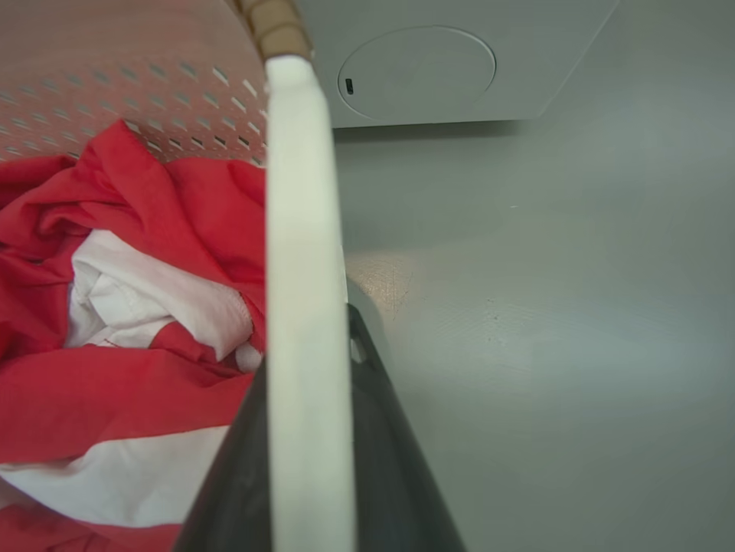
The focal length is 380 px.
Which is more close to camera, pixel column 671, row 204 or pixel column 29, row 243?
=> Pixel column 29, row 243.
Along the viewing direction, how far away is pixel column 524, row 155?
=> 0.319 metres.
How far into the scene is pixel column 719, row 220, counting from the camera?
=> 0.289 metres.
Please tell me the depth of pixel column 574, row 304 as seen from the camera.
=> 0.288 metres.
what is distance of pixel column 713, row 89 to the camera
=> 0.314 metres.
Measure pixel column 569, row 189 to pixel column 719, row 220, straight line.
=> 0.105 metres.
